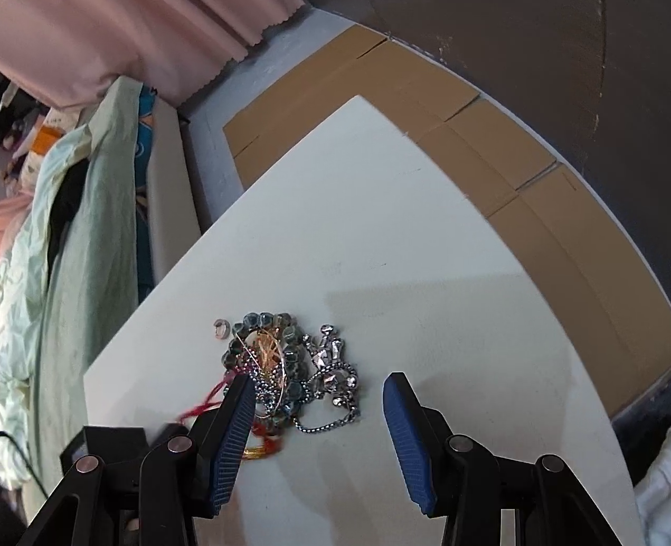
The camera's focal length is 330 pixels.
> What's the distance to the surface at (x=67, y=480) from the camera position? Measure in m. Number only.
0.05
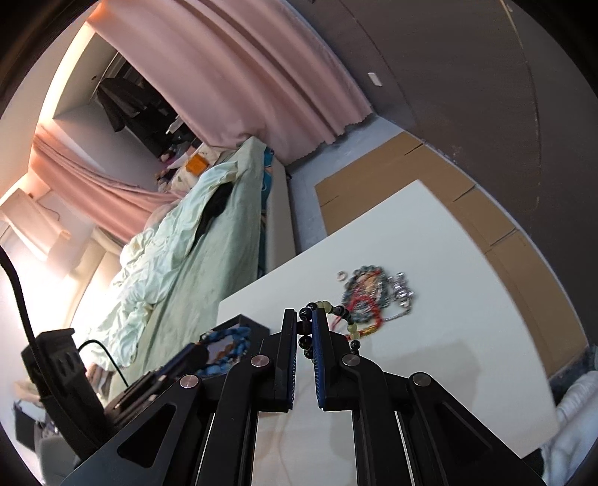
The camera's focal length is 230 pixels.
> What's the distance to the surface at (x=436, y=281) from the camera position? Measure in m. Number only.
0.21
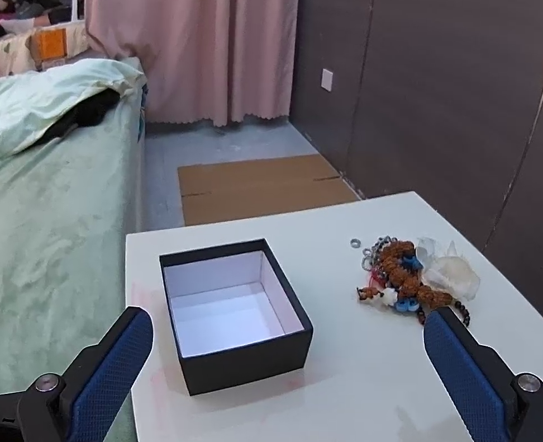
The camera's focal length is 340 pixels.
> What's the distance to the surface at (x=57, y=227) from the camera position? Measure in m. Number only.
0.42
